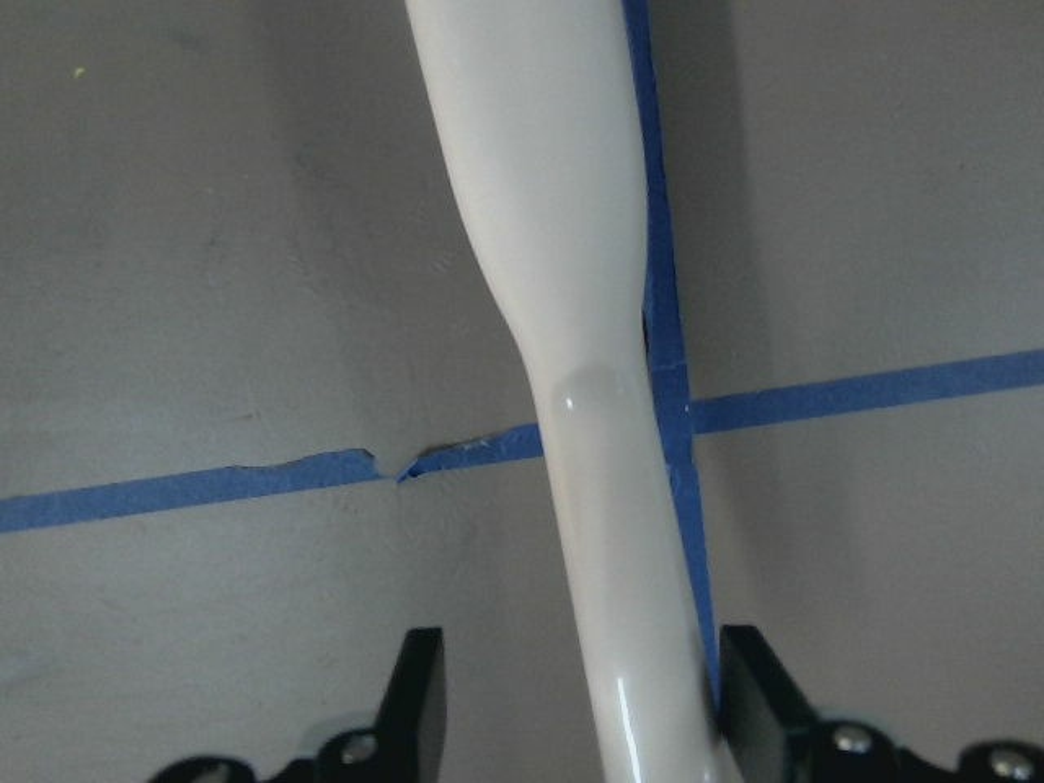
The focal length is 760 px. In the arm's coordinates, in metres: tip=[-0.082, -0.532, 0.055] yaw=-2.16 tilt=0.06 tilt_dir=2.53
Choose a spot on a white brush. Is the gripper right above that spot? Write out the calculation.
White brush: at (530, 82)
Going straight down, the gripper lands at: (581, 666)
Error right in the image: about -0.008 m
Error up in the image: about 0.116 m
Image right, in the arm's axes = (cos(yaw), sin(yaw)) = (cos(-2.16), sin(-2.16)) = (-0.556, -0.831)
Image up, in the arm's axes = (-sin(yaw), cos(yaw)) = (0.831, -0.556)
Move = error right * image right + error up * image up = -0.008 * (-0.556, -0.831) + 0.116 * (0.831, -0.556) = (0.101, -0.058) m
Goal = tip + move = (-0.082, -0.532) + (0.101, -0.058) = (0.019, -0.590) m
Length of the move = sqrt(0.101^2 + (-0.058)^2) = 0.116 m
Lined up (within 0.02 m)? 0.116 >= 0.02, so no
